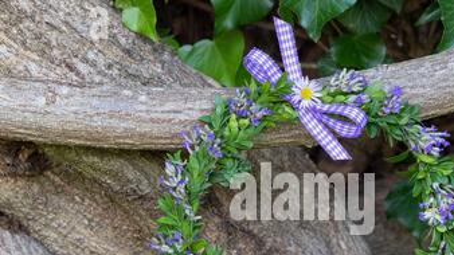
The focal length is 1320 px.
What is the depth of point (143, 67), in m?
0.979
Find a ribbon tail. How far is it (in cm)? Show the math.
Pixel: (288, 48)
Endpoints: (276, 16), (296, 81)
Apparent size = √((296 - 276)² + (81 - 16)²) = 68 px
Real size ≈ 4.7 cm
Depth = focal length × real size / apparent size = 1320 × 4.7 / 68 = 91.2 cm
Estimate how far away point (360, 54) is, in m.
1.072
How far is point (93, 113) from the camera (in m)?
0.912
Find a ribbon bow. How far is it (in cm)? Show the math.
Pixel: (310, 108)
Endpoints: (257, 48), (349, 159)
Apparent size = √((349 - 257)² + (159 - 48)²) = 144 px
Real size ≈ 10.0 cm
Depth = focal length × real size / apparent size = 1320 × 10.0 / 144 = 91.7 cm
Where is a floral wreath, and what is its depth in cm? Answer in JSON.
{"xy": [227, 163], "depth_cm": 93.0}
